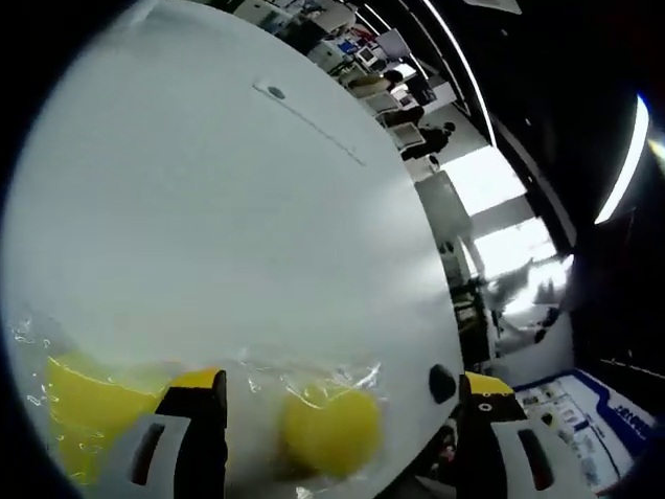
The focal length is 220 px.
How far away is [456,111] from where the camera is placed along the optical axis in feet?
15.13

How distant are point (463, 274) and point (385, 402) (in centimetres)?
192.6

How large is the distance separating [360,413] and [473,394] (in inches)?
3.56

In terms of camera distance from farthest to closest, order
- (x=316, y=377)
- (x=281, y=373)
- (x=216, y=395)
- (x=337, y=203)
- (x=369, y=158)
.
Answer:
1. (x=369, y=158)
2. (x=337, y=203)
3. (x=316, y=377)
4. (x=281, y=373)
5. (x=216, y=395)

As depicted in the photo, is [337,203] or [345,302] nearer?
[345,302]

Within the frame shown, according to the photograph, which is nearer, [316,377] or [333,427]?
[333,427]

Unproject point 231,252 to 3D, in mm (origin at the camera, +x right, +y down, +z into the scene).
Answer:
(-77, 1, 158)

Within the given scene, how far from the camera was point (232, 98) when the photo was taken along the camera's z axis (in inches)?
8.78

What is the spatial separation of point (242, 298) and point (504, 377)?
453.6 cm

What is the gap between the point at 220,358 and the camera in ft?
0.39

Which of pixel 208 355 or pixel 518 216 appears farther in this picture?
pixel 518 216

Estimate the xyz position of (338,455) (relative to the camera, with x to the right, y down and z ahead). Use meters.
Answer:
(0.002, 0.134, 0.099)

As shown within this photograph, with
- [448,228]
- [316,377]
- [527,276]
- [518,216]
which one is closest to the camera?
[316,377]

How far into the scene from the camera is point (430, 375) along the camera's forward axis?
331mm

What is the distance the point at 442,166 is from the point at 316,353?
5818mm

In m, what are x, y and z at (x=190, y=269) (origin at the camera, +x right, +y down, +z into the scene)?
(-0.096, 0.011, 0.127)

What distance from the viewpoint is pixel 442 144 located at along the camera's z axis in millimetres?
2758

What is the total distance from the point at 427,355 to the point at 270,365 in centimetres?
32.3

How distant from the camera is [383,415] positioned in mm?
202

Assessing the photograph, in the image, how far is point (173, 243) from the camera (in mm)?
123

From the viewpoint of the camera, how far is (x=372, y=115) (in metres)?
2.22

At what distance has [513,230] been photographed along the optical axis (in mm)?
3493

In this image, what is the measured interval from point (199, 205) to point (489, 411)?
0.713 ft
